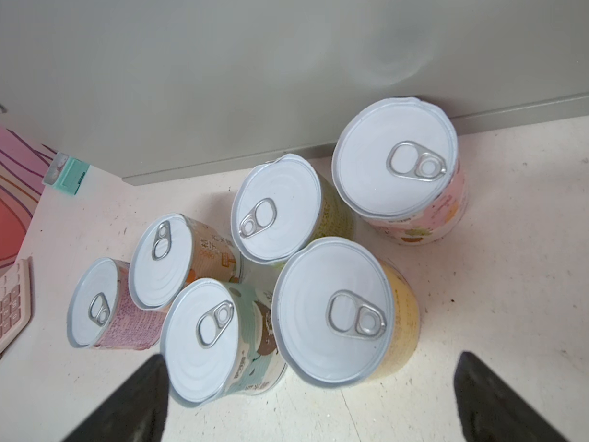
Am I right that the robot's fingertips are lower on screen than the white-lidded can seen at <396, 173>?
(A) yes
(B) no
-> (A) yes
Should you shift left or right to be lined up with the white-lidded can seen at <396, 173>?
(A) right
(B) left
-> (A) right
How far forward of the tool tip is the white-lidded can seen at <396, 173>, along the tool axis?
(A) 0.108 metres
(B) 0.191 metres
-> (A) 0.108 metres
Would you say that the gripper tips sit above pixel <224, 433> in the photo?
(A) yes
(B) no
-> (A) yes
